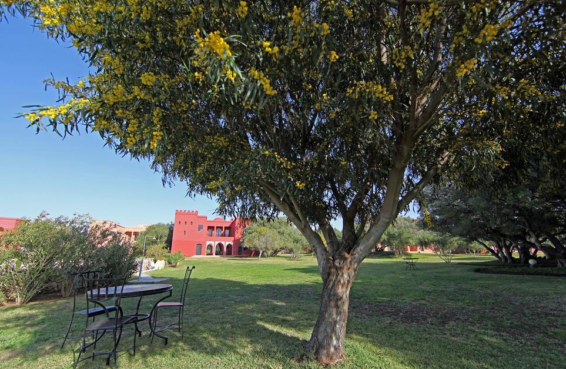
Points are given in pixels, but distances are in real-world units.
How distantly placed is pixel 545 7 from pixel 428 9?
1.15 metres

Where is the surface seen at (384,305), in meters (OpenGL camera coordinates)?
(2.95, -3.50, -8.83)

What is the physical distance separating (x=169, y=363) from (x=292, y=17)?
189 inches

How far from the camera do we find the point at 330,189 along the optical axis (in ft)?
18.4

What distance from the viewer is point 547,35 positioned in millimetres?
3116

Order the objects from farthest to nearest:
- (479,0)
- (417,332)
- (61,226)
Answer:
1. (61,226)
2. (417,332)
3. (479,0)

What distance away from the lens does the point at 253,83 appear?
294 centimetres

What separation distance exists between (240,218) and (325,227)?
1.92 m

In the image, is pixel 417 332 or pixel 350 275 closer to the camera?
pixel 350 275

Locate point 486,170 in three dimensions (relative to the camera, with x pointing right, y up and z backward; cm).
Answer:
(319, 21, -477)

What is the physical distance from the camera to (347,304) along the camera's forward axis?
4586 millimetres

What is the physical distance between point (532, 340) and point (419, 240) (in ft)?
159

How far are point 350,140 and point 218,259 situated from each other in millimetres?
40619

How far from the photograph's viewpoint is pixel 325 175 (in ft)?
16.8

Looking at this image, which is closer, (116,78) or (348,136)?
(116,78)

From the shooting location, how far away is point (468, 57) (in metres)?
3.11

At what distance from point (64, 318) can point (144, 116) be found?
651cm

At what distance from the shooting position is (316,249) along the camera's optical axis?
5103 millimetres

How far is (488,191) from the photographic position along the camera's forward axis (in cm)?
632

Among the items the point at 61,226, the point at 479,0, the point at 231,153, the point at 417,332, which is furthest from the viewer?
the point at 61,226

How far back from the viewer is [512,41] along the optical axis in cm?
353

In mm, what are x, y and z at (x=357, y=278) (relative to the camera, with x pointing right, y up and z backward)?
(3979, -5008, -16375)
